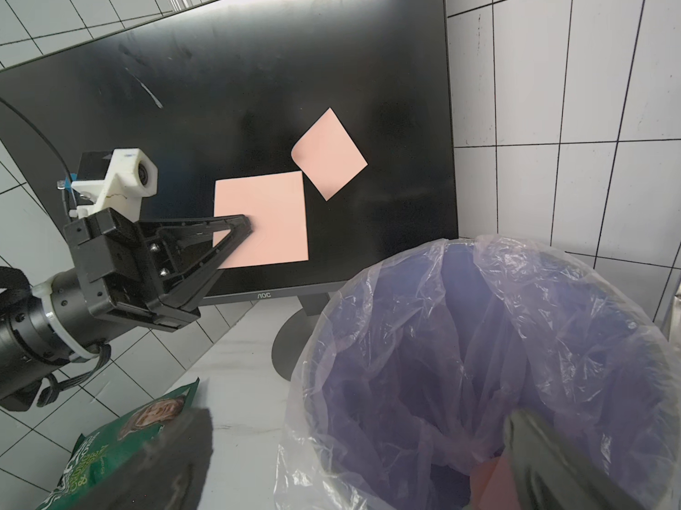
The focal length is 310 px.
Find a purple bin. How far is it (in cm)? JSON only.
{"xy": [552, 259], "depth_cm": 27.2}
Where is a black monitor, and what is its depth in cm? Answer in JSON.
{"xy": [227, 93], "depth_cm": 37.4}
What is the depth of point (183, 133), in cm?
40.4
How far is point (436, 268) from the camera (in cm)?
33.0
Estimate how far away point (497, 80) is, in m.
0.398
